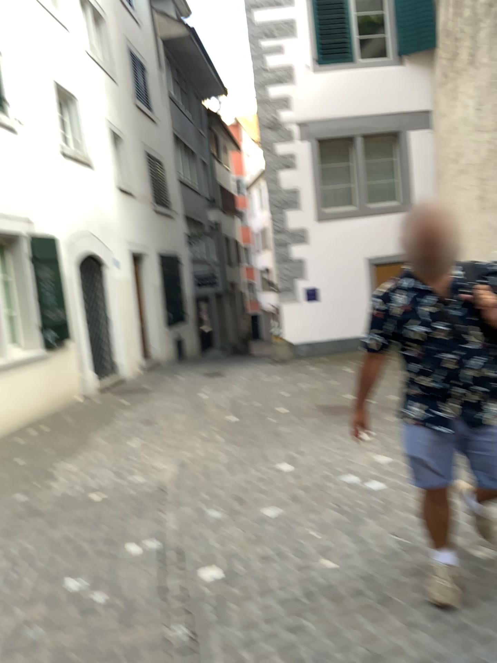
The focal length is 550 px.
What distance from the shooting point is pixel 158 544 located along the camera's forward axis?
11.0 feet

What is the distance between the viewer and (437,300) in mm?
2264

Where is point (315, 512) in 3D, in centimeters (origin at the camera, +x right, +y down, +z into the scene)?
(42, 116, 339)

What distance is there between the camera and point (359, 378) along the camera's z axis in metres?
2.51

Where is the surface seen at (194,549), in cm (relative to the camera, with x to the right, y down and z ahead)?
(-31, 130, 320)

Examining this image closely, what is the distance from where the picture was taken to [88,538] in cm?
354

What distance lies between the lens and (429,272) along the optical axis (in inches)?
90.4

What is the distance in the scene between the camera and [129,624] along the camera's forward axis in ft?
8.22

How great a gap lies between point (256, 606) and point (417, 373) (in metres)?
1.28

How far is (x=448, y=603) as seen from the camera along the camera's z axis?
226cm

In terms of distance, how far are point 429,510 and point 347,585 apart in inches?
29.6

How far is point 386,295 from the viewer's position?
237 cm

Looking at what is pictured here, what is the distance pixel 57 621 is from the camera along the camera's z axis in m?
2.58

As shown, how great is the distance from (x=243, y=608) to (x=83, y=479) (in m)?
2.72

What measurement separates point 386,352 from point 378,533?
1175 mm

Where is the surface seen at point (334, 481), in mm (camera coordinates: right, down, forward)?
(604, 1099, 3846)
